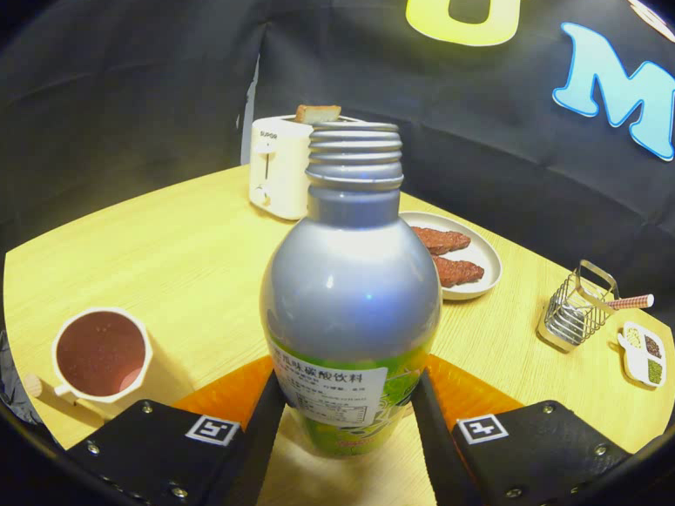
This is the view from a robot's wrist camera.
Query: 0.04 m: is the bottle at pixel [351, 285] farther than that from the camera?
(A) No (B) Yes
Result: (B)
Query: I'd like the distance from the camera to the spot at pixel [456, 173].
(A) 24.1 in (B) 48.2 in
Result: (A)
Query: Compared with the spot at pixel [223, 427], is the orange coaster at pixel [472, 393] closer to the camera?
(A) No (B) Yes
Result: (A)
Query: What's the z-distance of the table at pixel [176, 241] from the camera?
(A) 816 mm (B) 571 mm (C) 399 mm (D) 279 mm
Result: (C)
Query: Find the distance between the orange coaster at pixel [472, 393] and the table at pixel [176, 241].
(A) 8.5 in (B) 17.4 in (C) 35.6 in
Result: (B)
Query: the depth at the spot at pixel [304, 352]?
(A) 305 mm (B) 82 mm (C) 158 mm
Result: (B)
